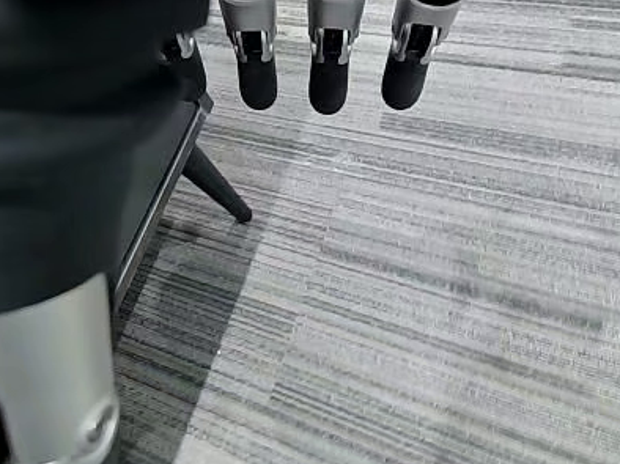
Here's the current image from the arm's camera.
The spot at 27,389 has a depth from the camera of 6.6 cm.
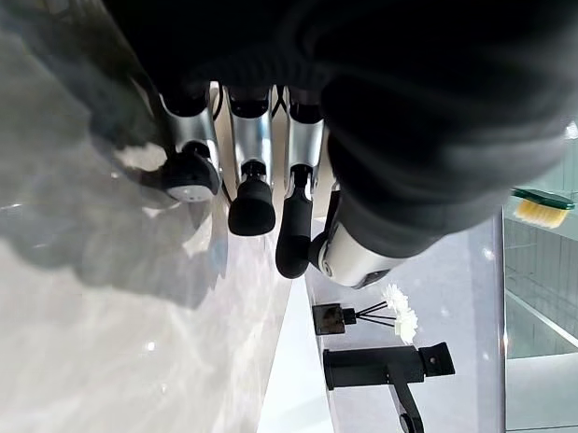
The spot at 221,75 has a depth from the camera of 7.2 cm.
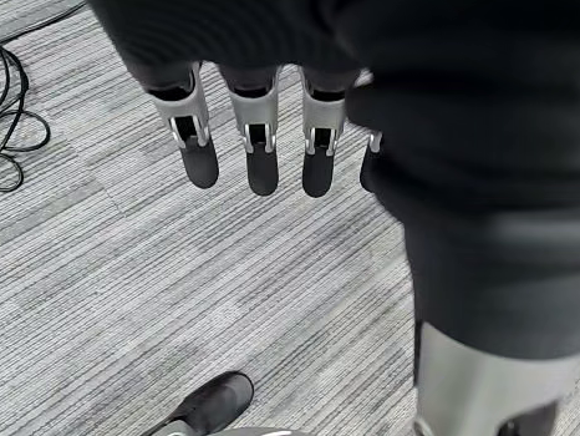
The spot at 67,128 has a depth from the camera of 65.0 cm.
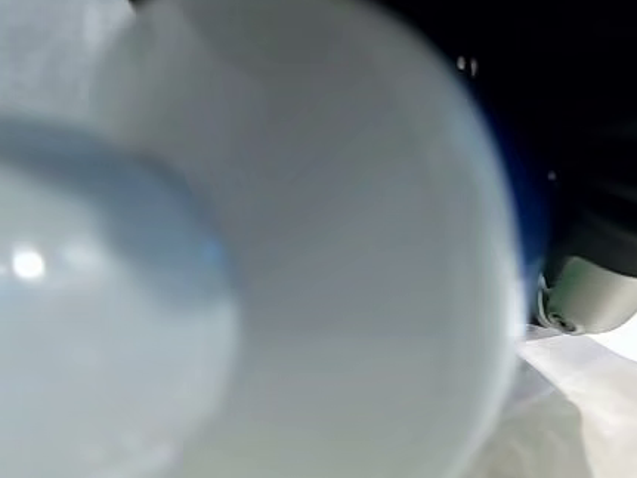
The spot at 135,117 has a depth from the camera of 9.0 cm.
